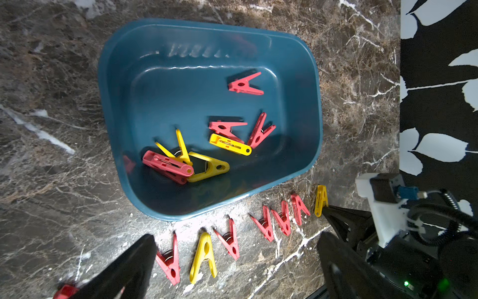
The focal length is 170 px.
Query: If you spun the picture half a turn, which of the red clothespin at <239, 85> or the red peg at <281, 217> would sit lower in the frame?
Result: The red clothespin.
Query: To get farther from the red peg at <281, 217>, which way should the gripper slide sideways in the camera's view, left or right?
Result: Left.
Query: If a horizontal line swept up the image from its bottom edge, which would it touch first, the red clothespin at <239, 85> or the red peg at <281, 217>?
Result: The red peg.
